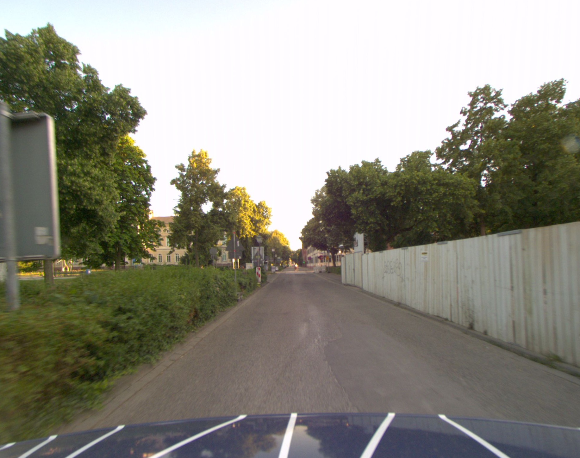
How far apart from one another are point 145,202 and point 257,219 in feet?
144

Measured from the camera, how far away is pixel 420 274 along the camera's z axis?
8635 mm

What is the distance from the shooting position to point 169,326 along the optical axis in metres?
5.23

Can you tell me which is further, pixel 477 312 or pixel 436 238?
pixel 436 238

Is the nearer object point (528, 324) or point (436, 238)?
point (528, 324)

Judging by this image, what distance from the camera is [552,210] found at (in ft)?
67.5

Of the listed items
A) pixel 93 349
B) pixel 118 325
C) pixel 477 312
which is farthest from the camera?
pixel 477 312

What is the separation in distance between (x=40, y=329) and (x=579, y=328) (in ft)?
21.6

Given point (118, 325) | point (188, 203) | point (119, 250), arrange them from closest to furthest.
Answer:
point (118, 325) < point (119, 250) < point (188, 203)

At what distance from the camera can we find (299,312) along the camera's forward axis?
9876mm

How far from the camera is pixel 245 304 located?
1242 centimetres

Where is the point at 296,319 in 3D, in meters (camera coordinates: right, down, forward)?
(0.18, 2.79, 8.50)

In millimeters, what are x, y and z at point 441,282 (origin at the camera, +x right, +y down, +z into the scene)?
(3975, 1416, 7385)

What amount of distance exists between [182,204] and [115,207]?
18.5 meters

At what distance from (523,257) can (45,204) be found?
6664 mm

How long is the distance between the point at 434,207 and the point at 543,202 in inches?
380

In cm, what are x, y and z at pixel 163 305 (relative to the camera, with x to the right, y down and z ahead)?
(-202, 123, 452)

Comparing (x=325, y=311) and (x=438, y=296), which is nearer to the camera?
(x=438, y=296)

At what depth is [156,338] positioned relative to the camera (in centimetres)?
451

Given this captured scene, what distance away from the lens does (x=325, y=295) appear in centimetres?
1500

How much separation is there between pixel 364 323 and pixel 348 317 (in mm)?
960

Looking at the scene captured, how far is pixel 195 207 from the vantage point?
33460mm

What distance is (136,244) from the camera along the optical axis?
27655 mm
